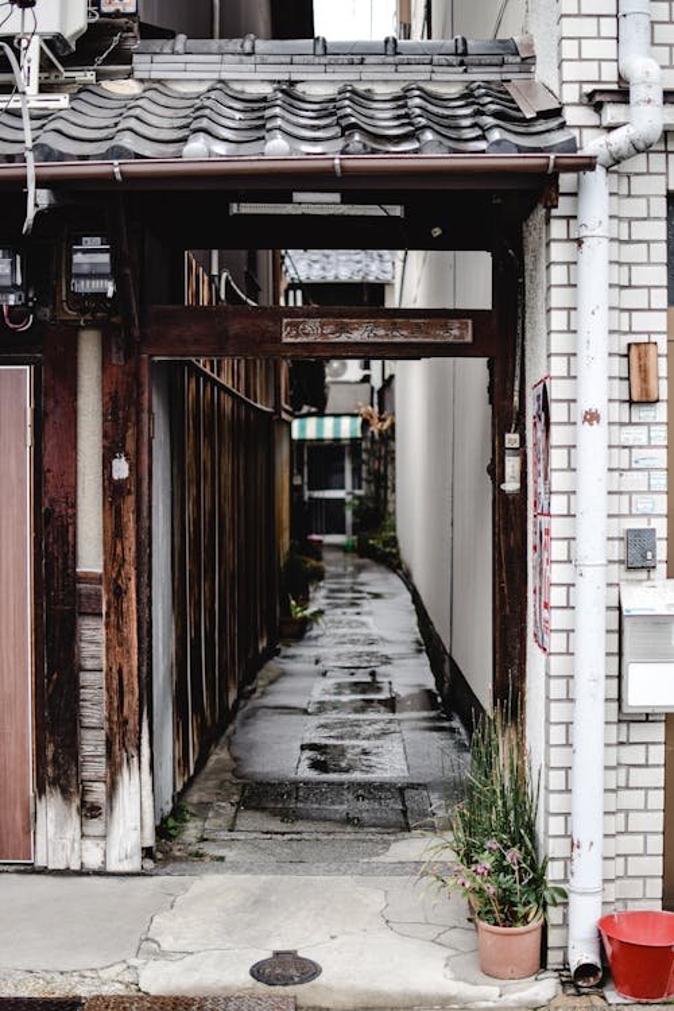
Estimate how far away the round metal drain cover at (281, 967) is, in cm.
489.1
